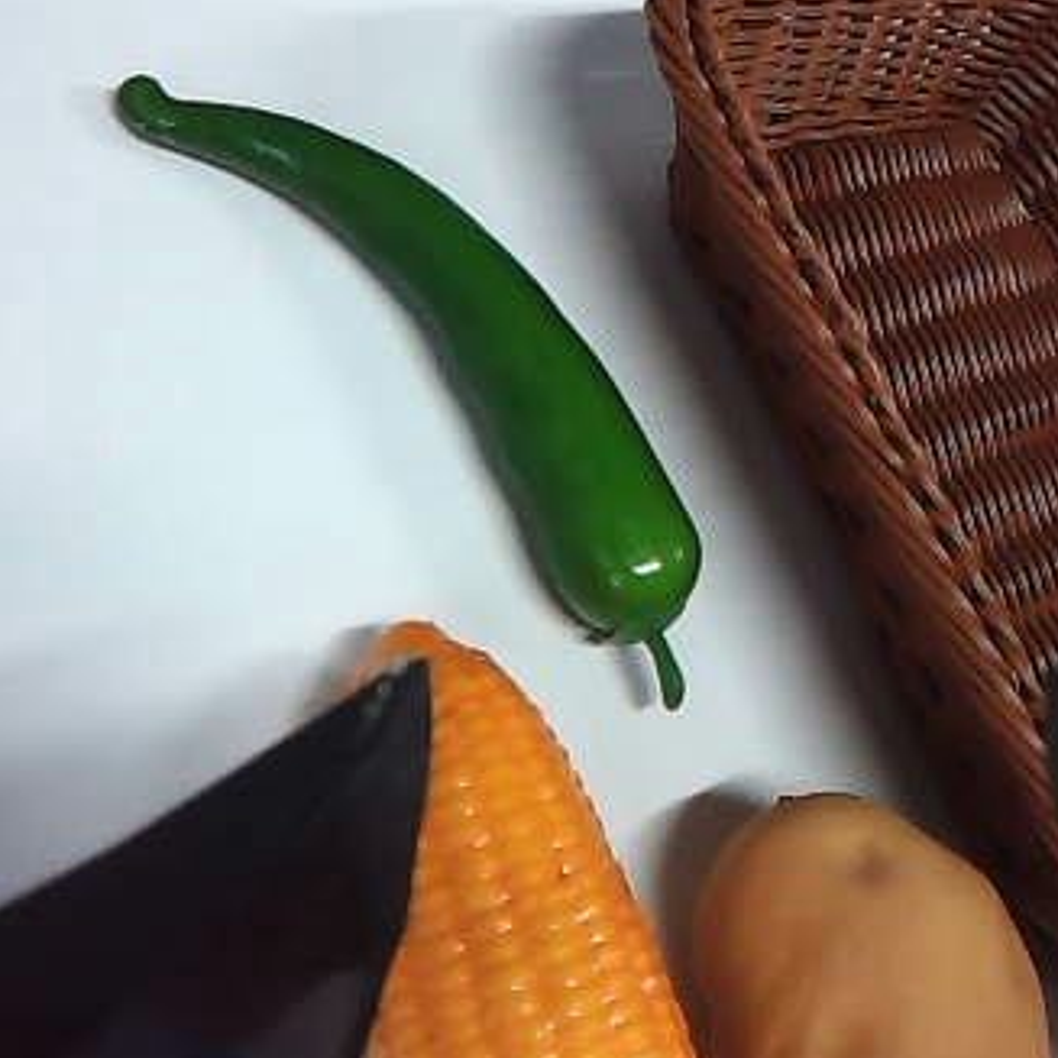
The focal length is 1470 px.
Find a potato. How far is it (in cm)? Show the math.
Pixel: (859, 959)
Opposite edges: (703, 990), (1040, 990)
Size in pixels = 1040 - 703 = 337 px
Real size ≈ 6.5 cm
Distance from the camera = focal length × real size / size in pixels = 1470 × 6.5 / 337 = 28.4 cm
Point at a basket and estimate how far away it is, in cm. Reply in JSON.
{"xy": [1017, 302], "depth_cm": 44.0}
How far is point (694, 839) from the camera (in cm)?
31.9
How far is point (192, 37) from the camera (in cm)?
34.6
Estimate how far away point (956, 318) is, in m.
0.42
